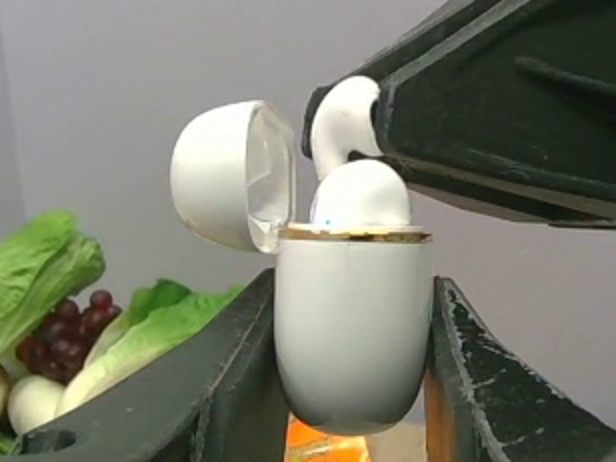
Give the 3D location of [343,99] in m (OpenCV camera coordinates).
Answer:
(0.007, -0.024, 0.143)

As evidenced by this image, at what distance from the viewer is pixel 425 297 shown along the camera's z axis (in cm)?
11.2

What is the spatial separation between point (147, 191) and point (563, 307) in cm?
44.5

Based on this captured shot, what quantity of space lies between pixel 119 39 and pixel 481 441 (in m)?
0.795

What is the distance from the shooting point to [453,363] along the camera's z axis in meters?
0.099

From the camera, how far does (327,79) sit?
28.82 inches

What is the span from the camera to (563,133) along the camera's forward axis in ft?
0.502

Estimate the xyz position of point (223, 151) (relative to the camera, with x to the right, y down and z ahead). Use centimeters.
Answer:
(-1.1, -1.1, 10.7)

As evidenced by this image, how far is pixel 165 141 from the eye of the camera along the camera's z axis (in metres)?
0.826

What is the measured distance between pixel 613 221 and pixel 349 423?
9.4cm

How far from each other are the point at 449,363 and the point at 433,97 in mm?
56

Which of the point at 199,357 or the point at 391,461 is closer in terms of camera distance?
the point at 199,357

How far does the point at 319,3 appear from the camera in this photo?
711mm

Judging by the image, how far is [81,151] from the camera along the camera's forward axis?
87.4cm

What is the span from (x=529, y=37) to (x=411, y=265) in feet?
0.217

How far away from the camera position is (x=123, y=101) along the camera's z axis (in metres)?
0.832

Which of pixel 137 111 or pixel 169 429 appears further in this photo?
pixel 137 111

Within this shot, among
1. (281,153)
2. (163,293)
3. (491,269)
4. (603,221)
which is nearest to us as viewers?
(281,153)

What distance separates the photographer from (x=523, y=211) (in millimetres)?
168

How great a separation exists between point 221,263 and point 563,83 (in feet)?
2.324

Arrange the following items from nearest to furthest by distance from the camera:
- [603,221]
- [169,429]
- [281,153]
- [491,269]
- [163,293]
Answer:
[169,429] → [281,153] → [603,221] → [163,293] → [491,269]

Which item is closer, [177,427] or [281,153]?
[177,427]

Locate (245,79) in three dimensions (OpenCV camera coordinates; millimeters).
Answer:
(-60, -149, 766)
